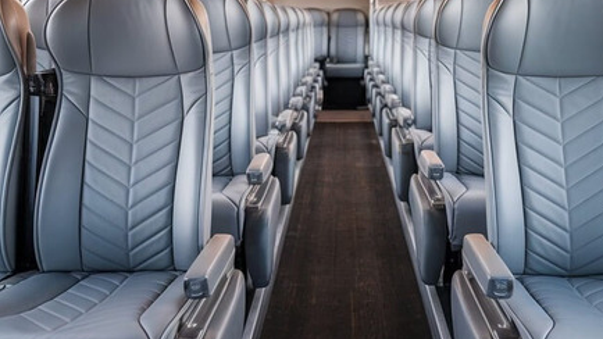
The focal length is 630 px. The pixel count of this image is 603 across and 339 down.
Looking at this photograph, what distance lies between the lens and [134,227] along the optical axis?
1.98 m

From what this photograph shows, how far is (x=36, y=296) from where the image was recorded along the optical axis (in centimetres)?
185

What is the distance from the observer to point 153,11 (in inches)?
77.8

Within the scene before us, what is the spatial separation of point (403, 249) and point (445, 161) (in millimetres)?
860

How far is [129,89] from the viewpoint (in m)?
2.01

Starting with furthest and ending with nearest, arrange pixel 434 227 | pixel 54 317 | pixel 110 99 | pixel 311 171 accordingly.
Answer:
pixel 311 171 → pixel 434 227 → pixel 110 99 → pixel 54 317

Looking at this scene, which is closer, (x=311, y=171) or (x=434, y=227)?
(x=434, y=227)

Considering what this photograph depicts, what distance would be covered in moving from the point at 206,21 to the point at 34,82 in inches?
22.8

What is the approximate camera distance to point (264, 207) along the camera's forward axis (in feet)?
8.63

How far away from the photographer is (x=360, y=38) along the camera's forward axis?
982cm

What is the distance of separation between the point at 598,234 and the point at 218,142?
70.6 inches

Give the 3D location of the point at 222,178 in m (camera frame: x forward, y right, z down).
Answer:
(3.05, -0.37, 0.04)

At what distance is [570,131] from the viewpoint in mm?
1905

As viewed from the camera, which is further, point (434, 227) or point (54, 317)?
point (434, 227)

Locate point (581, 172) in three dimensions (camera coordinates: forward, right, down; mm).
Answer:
(1887, 862, 12)

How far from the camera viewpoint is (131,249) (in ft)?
6.53

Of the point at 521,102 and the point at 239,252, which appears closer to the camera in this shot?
the point at 521,102

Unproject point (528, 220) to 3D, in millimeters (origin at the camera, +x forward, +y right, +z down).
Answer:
(1893, 695, 156)

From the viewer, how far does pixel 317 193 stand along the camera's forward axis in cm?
500

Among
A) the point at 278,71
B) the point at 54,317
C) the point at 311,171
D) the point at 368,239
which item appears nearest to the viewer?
the point at 54,317

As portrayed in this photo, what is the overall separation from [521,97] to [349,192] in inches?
124

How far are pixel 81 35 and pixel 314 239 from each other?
90.6 inches

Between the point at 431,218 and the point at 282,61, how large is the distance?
274 cm
